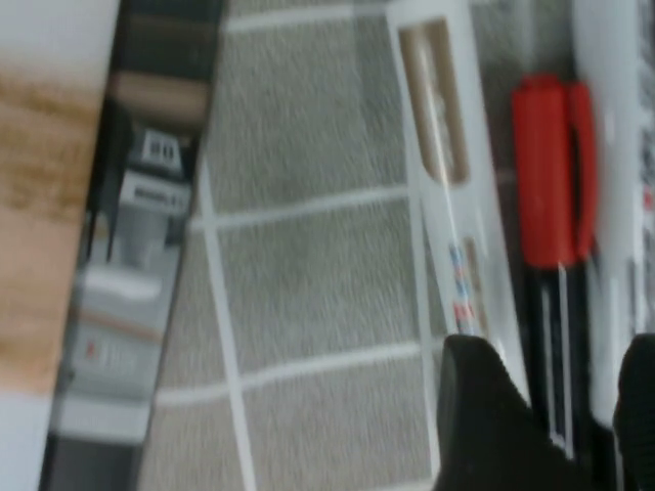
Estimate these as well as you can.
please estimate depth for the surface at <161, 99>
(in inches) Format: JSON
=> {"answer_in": 5.4}
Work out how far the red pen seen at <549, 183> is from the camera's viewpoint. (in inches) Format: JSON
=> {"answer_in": 5.7}
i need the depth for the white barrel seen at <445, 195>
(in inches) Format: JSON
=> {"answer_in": 5.4}
